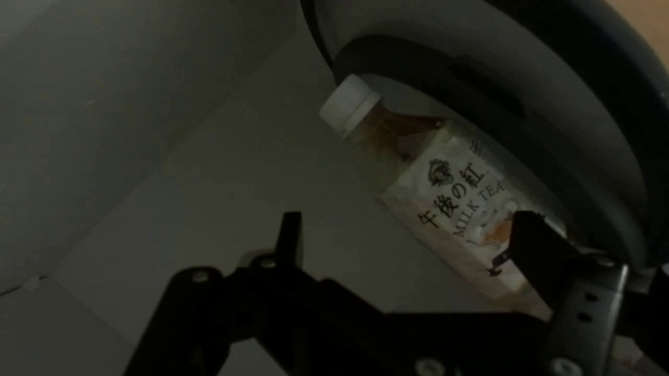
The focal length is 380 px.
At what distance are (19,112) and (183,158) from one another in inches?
8.72

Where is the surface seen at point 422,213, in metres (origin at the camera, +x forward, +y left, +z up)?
(0.190, -0.043, -0.012)

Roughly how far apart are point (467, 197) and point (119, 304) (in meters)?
0.368

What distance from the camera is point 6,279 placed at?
1.001 feet

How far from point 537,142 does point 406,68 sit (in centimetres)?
7.8

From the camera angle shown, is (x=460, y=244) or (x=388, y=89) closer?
(x=460, y=244)

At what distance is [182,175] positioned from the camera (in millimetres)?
390

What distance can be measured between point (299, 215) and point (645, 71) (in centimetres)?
13.6

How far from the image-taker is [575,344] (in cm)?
7.5

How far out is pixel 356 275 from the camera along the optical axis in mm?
406

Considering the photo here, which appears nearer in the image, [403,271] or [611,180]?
[611,180]

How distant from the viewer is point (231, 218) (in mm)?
396

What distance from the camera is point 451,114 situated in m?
0.224

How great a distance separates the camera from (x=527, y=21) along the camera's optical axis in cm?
14.5

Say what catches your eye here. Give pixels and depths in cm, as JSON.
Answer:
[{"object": "bottle", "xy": [454, 204], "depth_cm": 18.8}]

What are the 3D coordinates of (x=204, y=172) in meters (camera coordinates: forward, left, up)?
(0.392, 0.135, 0.017)

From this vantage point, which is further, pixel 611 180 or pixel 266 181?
pixel 266 181

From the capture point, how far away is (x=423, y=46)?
20.2 cm
